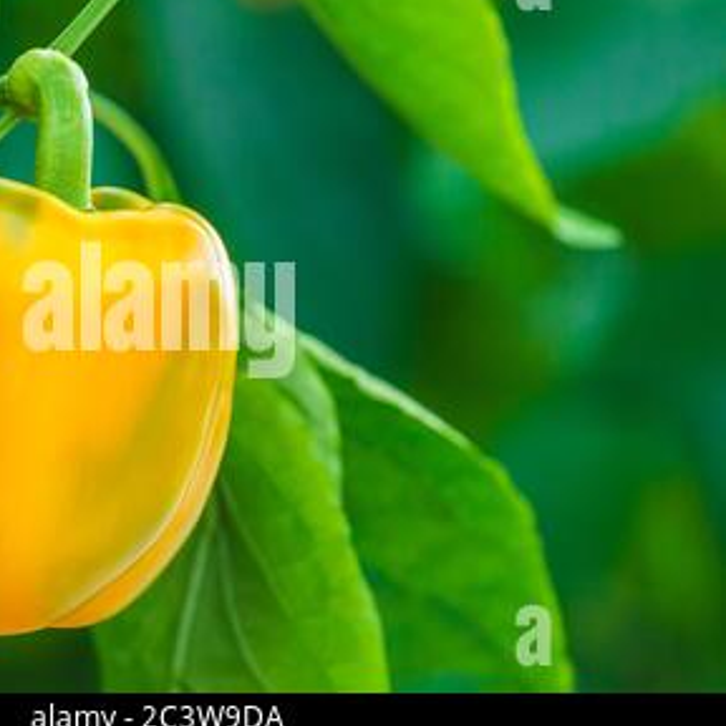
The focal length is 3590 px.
Input: What is the length of the pepper stem @ [56, 122] at its widest or tallest, whichever is longer? Roughly is fine.
Output: 3cm
Input: Teleop here, how wide is the pepper stem @ [56, 122] so I can set the jaws? Roughly is fine.
Output: 1cm
Input: Now determine: the green leaf @ [439, 543] or the yellow bell pepper, which is farther from the camera?
Output: the green leaf
Input: Depth of the pepper stem @ [56, 122] from the viewer? Roughly is fine.
Output: 72cm
